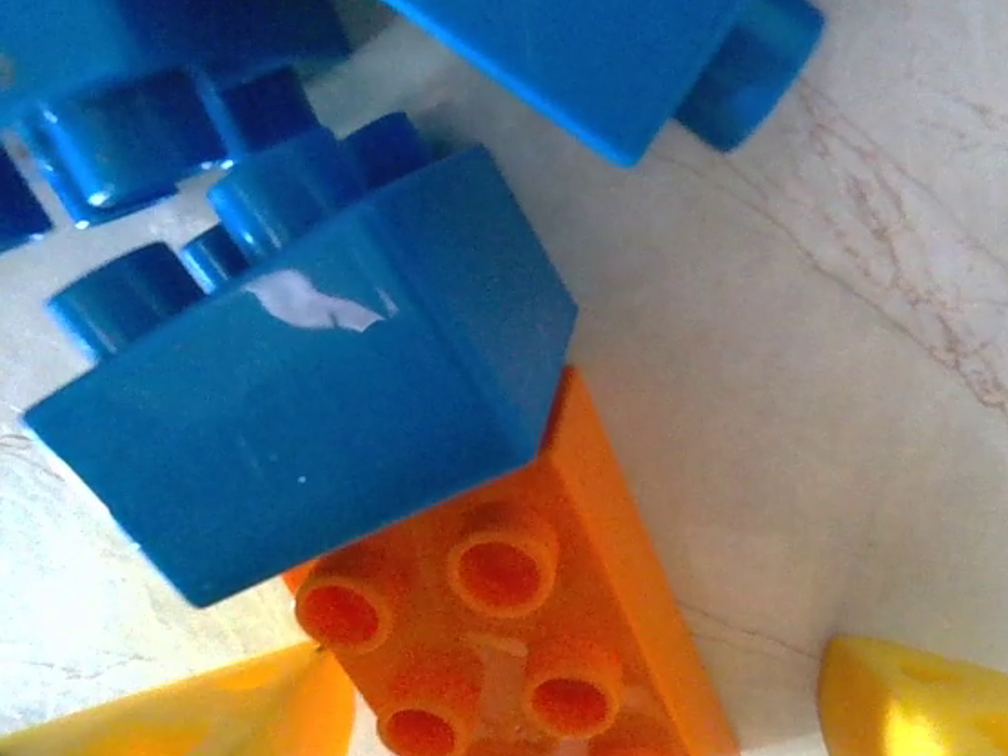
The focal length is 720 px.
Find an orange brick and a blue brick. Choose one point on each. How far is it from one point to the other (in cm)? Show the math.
Orange brick: pixel (505, 629), depth ≈ 6.9 cm
Blue brick: pixel (360, 377), depth ≈ 4.5 cm
Difference across the image ≈ 2.4 cm
Depth difference = 6.9 − 4.5 = 2.4 cm
Total distance = √(difference across the image² + depth difference²) = √(2.4² + 2.4²) = 3.4 cm
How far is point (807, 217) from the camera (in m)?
0.067
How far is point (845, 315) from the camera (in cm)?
7.1
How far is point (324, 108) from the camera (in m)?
0.067
